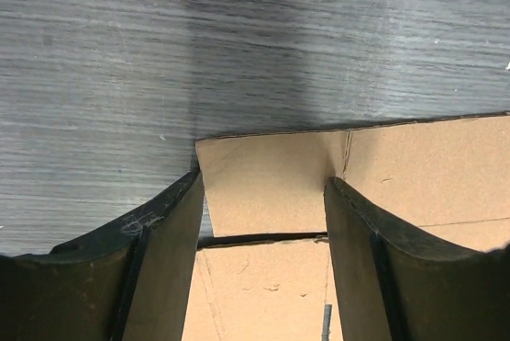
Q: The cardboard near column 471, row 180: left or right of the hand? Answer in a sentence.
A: With the gripper as reference, the cardboard near column 471, row 180 sits to the right.
